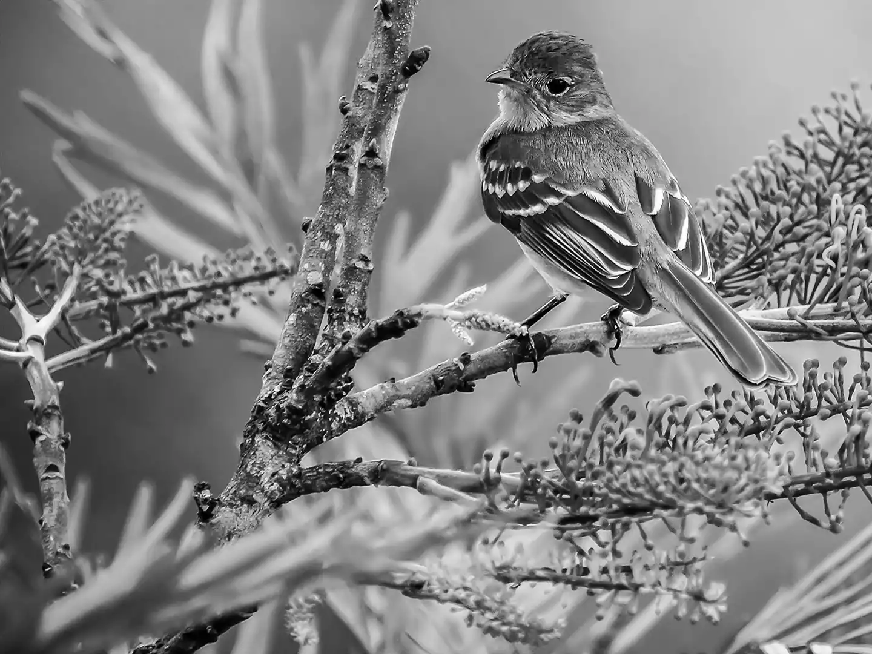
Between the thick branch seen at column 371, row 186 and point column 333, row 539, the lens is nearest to point column 333, row 539.
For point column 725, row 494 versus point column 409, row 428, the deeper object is point column 409, row 428.
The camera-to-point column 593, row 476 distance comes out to 15in.
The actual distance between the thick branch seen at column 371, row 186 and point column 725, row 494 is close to 6in.
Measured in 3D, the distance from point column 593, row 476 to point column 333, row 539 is 4in.
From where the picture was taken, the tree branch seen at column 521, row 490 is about 15in away.
